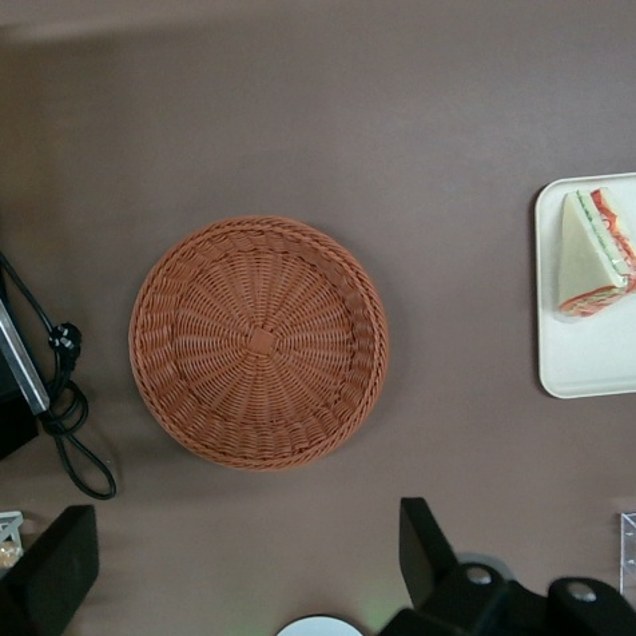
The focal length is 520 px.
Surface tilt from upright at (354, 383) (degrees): 41
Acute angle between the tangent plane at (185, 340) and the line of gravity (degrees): 81
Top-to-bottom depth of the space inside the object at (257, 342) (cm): 4.3
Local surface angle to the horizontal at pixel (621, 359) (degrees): 0
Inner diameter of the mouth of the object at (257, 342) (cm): 27.5
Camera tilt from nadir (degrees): 9
